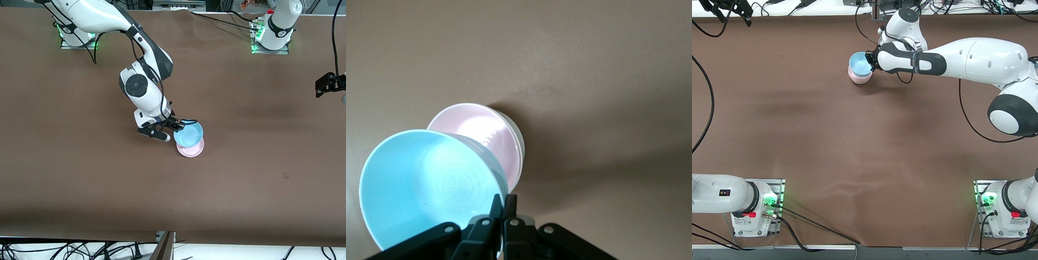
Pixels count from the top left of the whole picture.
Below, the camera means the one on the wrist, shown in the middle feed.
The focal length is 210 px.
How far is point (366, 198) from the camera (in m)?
0.16
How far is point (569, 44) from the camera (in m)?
0.23
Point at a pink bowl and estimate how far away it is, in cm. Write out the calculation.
Position in the image: (492, 135)
Edges: (447, 107), (522, 164)
Size in the image = √((522 - 447)² + (164 - 107)²) = 94 px
True size ≈ 10.9 cm
Depth = focal length × true size / size in the image = 210 × 10.9 / 94 = 24.4 cm
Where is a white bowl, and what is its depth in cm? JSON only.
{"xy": [518, 135], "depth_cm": 24.1}
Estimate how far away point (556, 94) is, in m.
0.24
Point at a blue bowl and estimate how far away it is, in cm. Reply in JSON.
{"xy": [432, 184], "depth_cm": 19.5}
